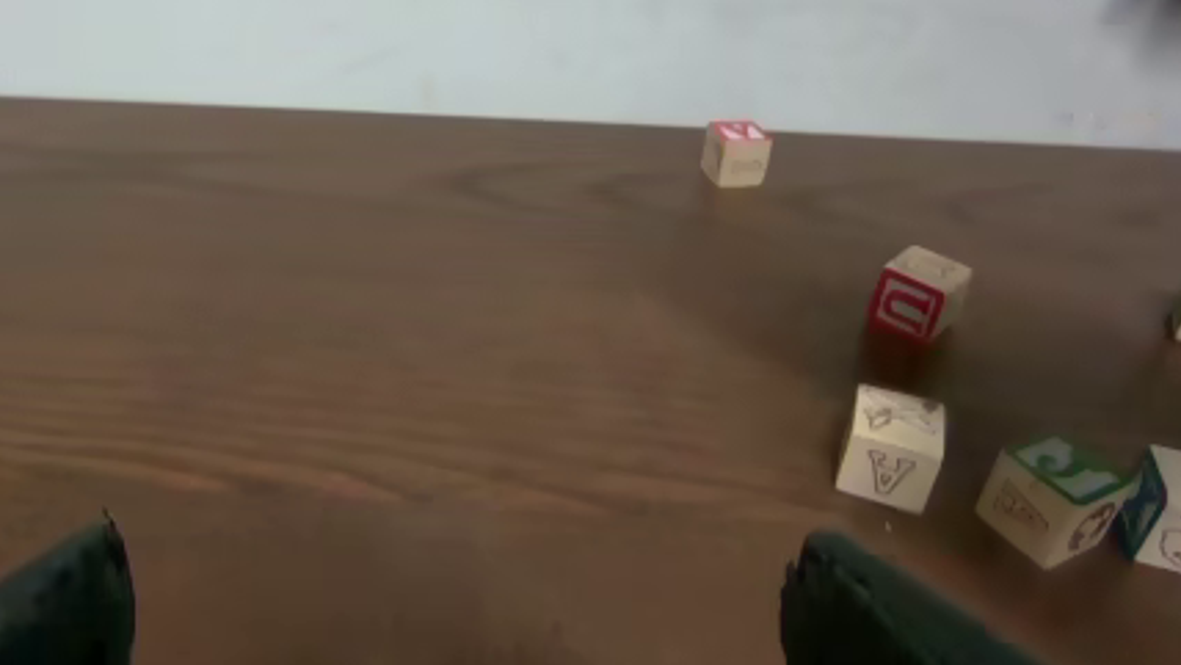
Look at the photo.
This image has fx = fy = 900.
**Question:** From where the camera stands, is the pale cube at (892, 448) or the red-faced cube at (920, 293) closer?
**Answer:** The pale cube.

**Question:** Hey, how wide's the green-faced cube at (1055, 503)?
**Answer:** Approx. 43 mm.

